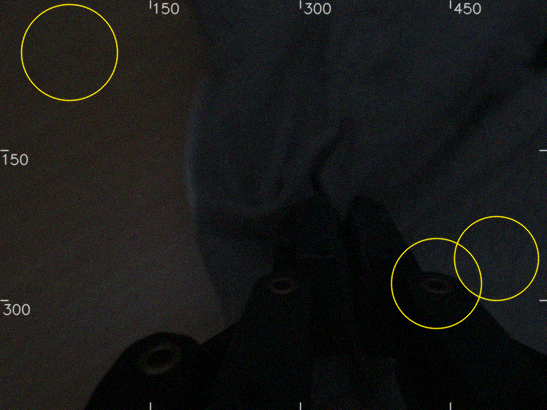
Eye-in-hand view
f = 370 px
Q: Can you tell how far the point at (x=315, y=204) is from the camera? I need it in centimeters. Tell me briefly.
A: The camera is 10.6 cm from the point at (x=315, y=204).
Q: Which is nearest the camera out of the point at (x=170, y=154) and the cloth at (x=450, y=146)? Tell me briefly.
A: Going with the cloth at (x=450, y=146).
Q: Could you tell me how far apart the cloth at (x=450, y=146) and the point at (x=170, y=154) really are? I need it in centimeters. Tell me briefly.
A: I'd say 10.7 cm.
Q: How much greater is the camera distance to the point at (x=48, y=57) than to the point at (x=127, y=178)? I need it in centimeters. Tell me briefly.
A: The point at (x=48, y=57) sits 3.2 cm further back.
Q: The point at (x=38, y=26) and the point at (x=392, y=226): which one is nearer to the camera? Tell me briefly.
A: It looks like the point at (x=392, y=226) is nearer.
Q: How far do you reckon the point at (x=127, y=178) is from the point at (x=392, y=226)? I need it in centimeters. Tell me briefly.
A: Roughly 10.7 cm in a straight line.
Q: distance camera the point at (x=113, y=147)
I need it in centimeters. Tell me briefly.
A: Maybe 15.7 cm.
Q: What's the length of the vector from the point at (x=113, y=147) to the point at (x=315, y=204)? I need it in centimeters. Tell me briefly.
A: I get 9.6 cm.
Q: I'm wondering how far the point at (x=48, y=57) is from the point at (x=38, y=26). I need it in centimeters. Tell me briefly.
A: That's roughly 2.3 cm.
